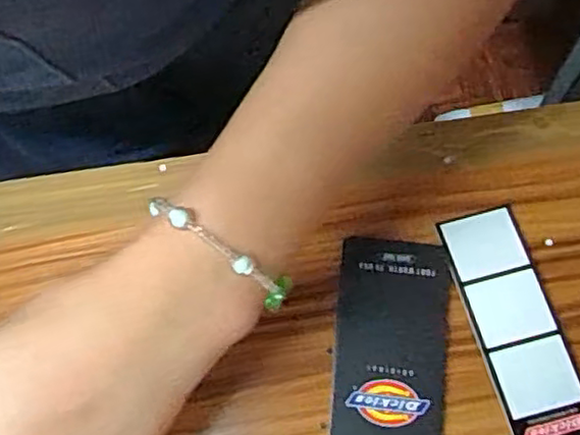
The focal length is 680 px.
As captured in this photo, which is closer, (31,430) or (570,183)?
(31,430)

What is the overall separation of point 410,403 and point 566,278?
0.097 m

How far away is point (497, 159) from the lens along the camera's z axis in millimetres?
353

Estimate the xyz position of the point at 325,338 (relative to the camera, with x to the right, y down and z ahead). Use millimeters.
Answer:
(16, 58, 322)

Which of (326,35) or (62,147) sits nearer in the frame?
(326,35)

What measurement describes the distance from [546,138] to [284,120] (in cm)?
17.7

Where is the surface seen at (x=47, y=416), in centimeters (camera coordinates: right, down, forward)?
(-7.6, 6.2, 20.5)

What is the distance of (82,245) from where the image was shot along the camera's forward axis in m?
0.342

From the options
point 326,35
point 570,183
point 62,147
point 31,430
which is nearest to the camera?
point 31,430

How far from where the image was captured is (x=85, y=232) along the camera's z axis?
1.130 feet

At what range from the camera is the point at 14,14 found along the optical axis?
0.266 meters

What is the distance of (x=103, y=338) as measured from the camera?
0.211 m

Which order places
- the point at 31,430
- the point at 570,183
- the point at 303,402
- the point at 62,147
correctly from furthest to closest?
the point at 62,147
the point at 570,183
the point at 303,402
the point at 31,430

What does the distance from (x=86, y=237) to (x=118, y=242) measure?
0.018 m

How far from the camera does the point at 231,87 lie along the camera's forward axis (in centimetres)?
40.5

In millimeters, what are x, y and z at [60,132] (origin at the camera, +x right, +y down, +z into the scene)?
(-148, -54, 432)

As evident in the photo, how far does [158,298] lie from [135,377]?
0.087 ft

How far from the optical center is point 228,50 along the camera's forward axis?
0.393 meters

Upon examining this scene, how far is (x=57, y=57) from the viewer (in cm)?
29.2

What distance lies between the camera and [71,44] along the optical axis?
0.295 m

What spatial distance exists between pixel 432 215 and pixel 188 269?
0.529ft
